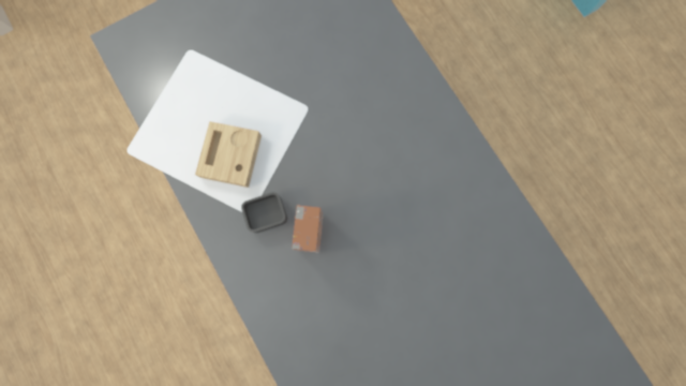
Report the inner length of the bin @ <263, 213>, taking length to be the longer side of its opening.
8.4 centimetres
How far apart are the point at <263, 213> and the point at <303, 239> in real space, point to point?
17.9 centimetres
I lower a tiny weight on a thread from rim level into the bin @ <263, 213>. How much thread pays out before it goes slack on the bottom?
3.5 centimetres
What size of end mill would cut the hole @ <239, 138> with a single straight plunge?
4.3 centimetres
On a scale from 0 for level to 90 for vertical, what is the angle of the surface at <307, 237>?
0 degrees
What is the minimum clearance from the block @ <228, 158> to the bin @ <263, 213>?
3.7 centimetres
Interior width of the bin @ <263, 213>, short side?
6.7 centimetres
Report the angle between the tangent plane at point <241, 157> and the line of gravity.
90 degrees
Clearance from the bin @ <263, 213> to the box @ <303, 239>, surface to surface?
3.5 centimetres
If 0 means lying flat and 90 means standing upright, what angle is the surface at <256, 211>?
0 degrees
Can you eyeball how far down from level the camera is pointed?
80 degrees
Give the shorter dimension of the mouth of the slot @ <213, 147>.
2.2 centimetres
